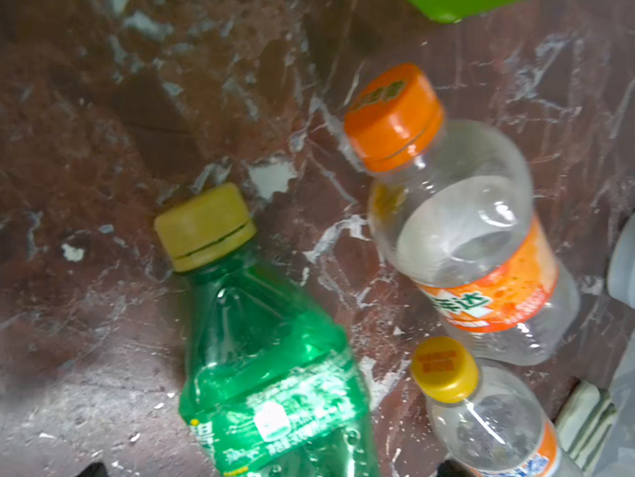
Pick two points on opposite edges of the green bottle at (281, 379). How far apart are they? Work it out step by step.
Actual size: about 6.4 cm
Opposite edges: (198, 440), (345, 333)
Size in the image = sqrt((345 - 198)^2 + (440 - 333)^2) = 182 px
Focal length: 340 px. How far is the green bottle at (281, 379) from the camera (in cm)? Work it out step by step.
Depth = focal length * actual size / size in the image = 340 * 6.4 / 182 = 12.0 cm
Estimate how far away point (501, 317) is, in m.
0.153
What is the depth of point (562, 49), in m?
0.214
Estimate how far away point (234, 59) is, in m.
0.121
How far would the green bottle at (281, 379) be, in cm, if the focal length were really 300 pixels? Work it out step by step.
Depth = focal length * actual size / size in the image = 300 * 6.4 / 182 = 10.5 cm
